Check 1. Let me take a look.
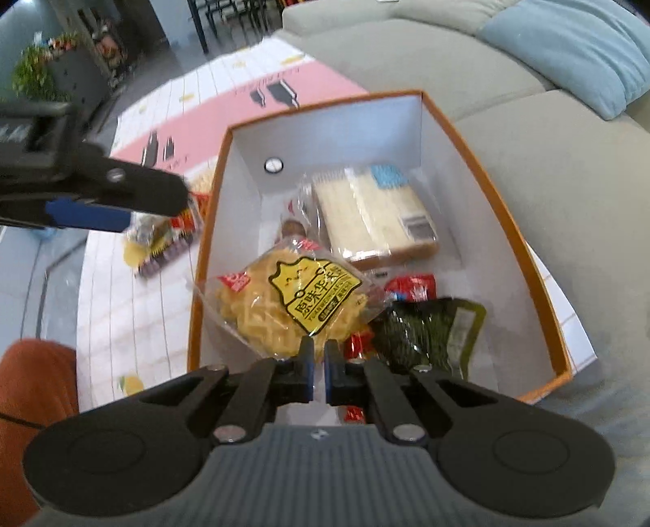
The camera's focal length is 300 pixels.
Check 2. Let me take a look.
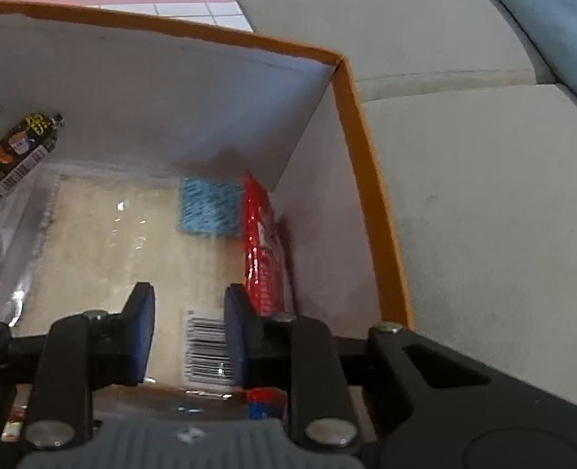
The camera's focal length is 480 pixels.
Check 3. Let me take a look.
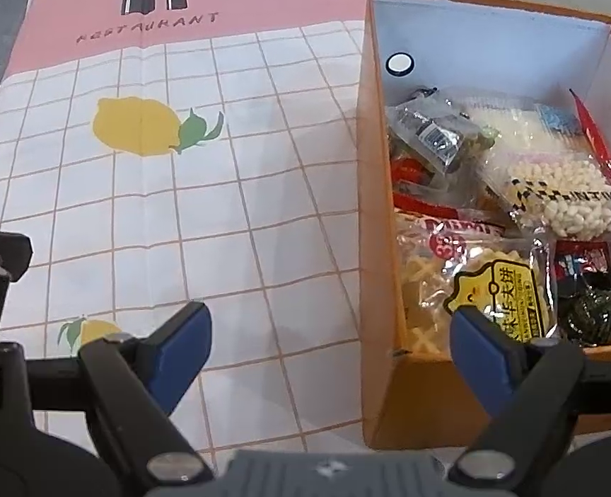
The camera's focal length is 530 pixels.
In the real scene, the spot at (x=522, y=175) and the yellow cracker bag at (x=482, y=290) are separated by 3.4 inches, point to point.
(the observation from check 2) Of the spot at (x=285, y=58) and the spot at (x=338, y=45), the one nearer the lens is the spot at (x=285, y=58).
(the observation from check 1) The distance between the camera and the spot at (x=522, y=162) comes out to 12.9 inches.
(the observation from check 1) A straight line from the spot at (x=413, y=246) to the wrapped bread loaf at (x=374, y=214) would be 1.9 inches long.
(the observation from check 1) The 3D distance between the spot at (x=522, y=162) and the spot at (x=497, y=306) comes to 10.3 inches.
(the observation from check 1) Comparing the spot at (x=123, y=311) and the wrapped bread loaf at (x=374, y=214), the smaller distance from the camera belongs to the wrapped bread loaf at (x=374, y=214).
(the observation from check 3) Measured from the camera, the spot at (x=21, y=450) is 2.3 inches away.
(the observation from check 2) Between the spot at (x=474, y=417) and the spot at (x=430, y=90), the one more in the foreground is the spot at (x=474, y=417).
